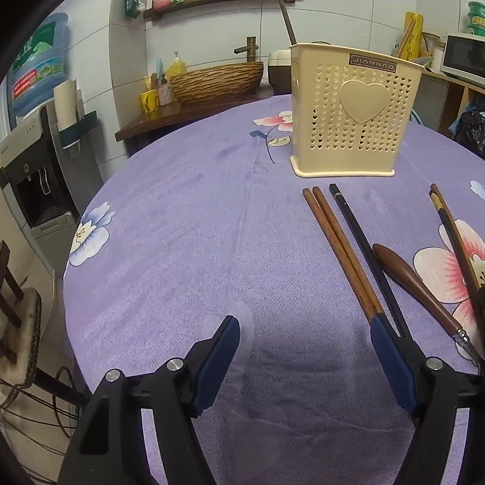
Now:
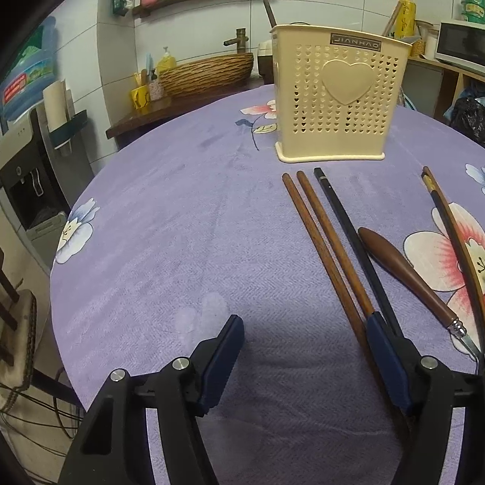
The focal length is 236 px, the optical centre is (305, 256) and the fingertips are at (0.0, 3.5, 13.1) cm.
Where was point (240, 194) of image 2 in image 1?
[260, 207]
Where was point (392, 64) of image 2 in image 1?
[406, 85]
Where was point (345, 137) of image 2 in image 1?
[359, 154]
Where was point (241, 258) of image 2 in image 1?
[264, 270]
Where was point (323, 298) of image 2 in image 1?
[342, 308]
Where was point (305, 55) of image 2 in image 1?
[324, 74]
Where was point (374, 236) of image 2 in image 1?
[387, 252]
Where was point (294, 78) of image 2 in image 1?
[314, 96]
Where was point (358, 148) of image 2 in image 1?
[370, 165]
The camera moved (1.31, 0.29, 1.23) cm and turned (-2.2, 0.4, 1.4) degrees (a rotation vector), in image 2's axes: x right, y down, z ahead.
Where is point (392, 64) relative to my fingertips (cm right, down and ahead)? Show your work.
In image 1: (406, 85)
Lens distortion: significant, but it mostly cancels in the depth
With the camera's turn undone = (406, 85) rotated by (2.2, -0.4, -1.4) degrees = (403, 69)
Disparity in x = 403 - 392 = 11 px
Pixels from centre = 403 - 305 = 98 px
Depth = (focal length × move right - pixels from centre × move ahead) / disparity = (236 × 1.31 - 98 × 1.23) / 11 = (309.16 - 120.54) / 11 = 188.62 / 11 = 17.1 cm
Right of the camera ≈ 9.1 cm
Down from the camera ≈ -20.0 cm
Offset = (right, down, depth) - fingertips = (9.1, -20.0, 17.1) - (0.0, 3.5, 13.1) = (9.1, -23.5, 4.0) cm
Between the fingers? no
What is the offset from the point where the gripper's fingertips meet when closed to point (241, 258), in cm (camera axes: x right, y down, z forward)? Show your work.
In image 1: (264, 270)
Lens distortion: small
With the camera's turn undone = (264, 270) rotated by (2.2, -0.4, -1.4) degrees = (263, 262)
Disparity in x = 263 - 241 = 22 px
Pixels from centre = 263 - 305 = -42 px
Depth = (focal length × move right - pixels from centre × move ahead) / disparity = (236 × 1.31 - (-42) × 1.23) / 22 = (309.16 - (-51.66)) / 22 = 360.82 / 22 = 16.4 cm
Right of the camera ≈ -4.6 cm
Down from the camera ≈ 0.1 cm
Offset = (right, down, depth) - fingertips = (-4.6, 0.1, 16.4) - (0.0, 3.5, 13.1) = (-4.6, -3.4, 3.3) cm
Between the fingers? no
